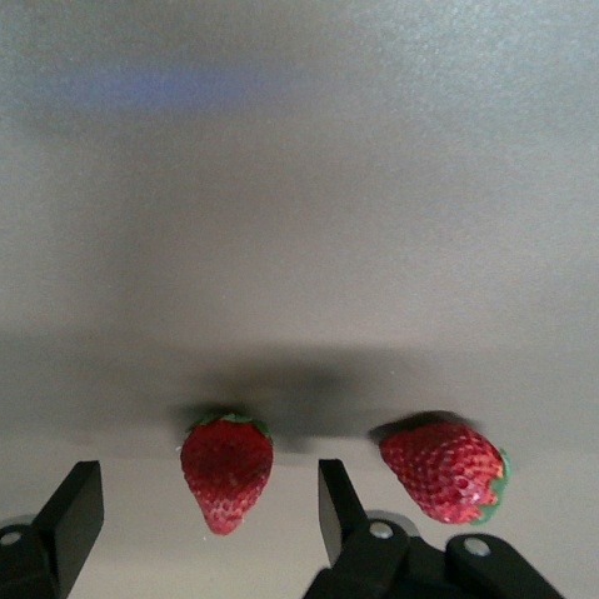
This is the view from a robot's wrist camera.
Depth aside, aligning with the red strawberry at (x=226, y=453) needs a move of 0.6 cm right and 1.2 cm up.
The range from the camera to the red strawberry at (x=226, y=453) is 15.5 cm.
